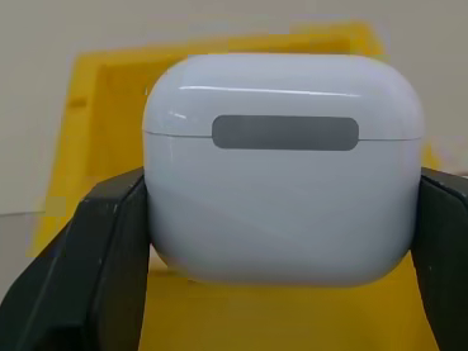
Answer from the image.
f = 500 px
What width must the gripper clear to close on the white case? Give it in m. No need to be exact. In reality, the white case is 0.05 meters wide.
